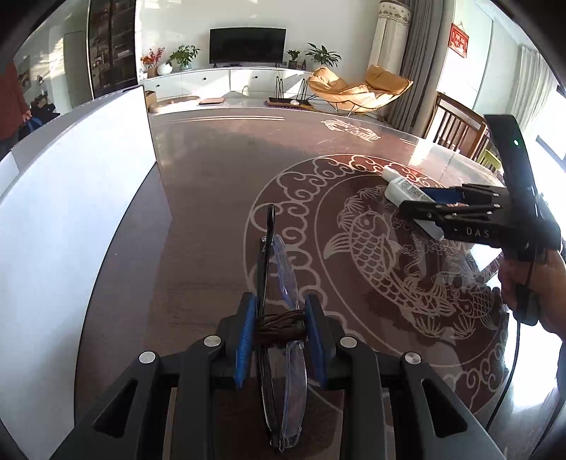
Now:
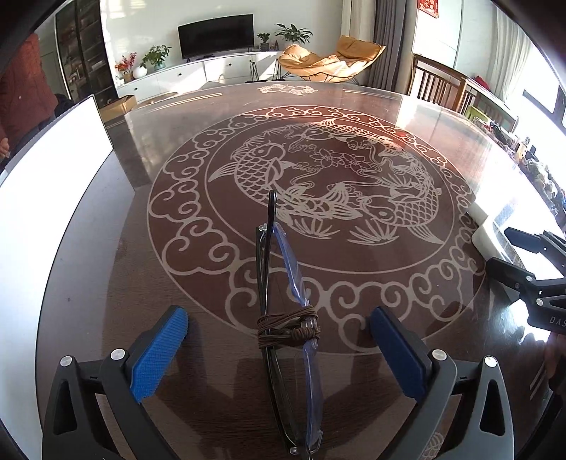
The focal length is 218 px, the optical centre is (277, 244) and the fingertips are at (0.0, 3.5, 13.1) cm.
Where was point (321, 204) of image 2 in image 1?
[431, 300]
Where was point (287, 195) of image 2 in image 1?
[406, 289]
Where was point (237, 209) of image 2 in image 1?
[361, 301]
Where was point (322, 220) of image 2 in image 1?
[433, 318]
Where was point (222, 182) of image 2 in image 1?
[338, 261]
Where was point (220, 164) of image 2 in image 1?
[329, 232]
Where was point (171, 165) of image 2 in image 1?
[261, 216]
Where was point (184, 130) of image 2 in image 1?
[258, 163]
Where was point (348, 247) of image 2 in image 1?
[450, 343]
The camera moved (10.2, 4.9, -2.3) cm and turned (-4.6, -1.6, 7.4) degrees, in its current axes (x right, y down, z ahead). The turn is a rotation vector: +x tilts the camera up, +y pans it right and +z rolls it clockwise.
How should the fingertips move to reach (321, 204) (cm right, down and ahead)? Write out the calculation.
Same point in image 1: (431, 300)
Lens distortion: too large to triangulate
Depth ≈ 16.6 cm
Right of the camera ≈ 3.4 cm
Down from the camera ≈ -3.2 cm
From the fingertips = (right, down, depth) - fingertips = (3.4, -3.2, 16.6) - (0.0, 3.5, 13.1) = (3.4, -6.7, 3.5) cm
Between the fingers? no
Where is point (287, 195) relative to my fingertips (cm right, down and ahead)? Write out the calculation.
Same point in image 1: (406, 289)
Lens distortion: too large to triangulate
Depth ≈ 17.1 cm
Right of the camera = (x - centre x) * depth / focal length = (287 - 277) * 17.1 / 218 = 0.8 cm
Down from the camera = (y - centre y) * depth / focal length = (195 - 244) * 17.1 / 218 = -3.8 cm
From the fingertips = (right, down, depth) - fingertips = (0.8, -3.8, 17.1) - (0.0, 3.5, 13.1) = (0.8, -7.3, 4.0) cm
Between the fingers? no
